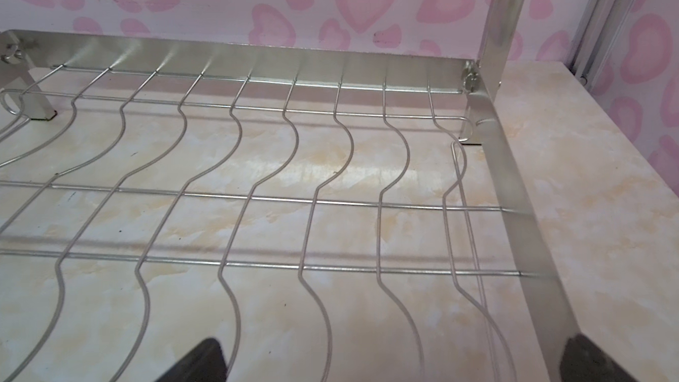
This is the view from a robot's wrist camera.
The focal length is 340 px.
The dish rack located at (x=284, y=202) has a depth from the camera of 0.250 meters.
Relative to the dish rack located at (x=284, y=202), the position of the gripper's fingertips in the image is lower.
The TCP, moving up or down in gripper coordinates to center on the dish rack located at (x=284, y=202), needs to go 0.048 meters down.
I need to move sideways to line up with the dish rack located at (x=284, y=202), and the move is 0.079 meters to the left.
